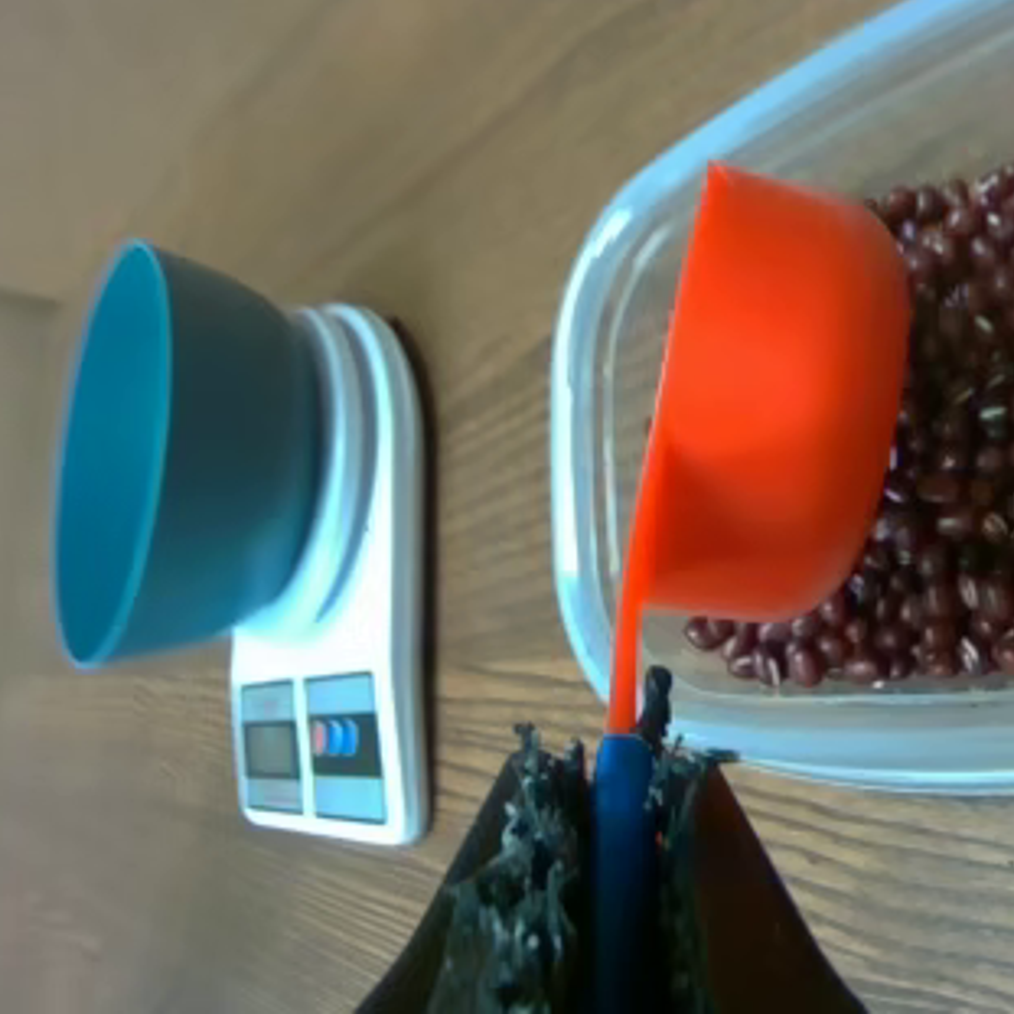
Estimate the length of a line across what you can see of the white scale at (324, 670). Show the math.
Physical span ≈ 21.0 cm
Edges: (326, 308), (331, 836)
Apparent span = √((331 - 326)² + (836 - 308)²) = 528 px
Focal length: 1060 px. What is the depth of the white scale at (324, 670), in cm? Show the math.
Depth = focal length × physical span / apparent span = 1060 × 21.0 / 528 = 42.2 cm
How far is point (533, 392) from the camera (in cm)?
37.7
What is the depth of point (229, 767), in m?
0.543
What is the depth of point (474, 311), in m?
0.417
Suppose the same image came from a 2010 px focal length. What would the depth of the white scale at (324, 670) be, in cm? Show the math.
Depth = focal length × physical span / apparent span = 2010 × 21.0 / 528 = 79.9 cm
